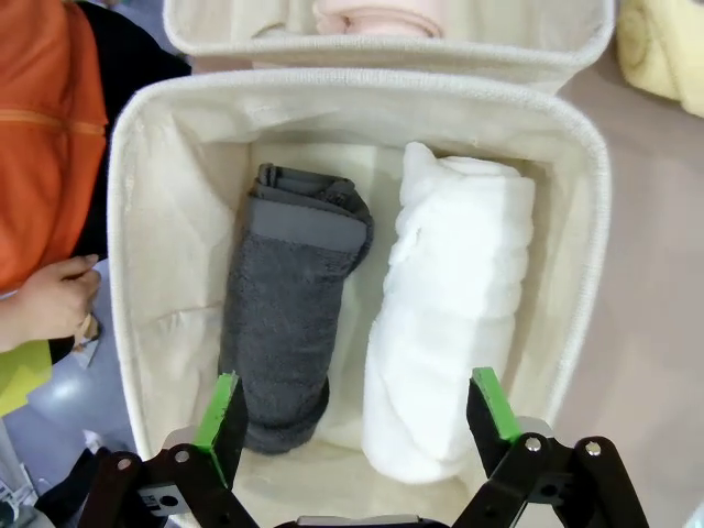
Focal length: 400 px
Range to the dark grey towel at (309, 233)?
Roughly 222 mm.
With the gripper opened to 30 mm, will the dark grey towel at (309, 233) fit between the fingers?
No.
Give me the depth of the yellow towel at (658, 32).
The yellow towel at (658, 32) sits about 148 mm away.
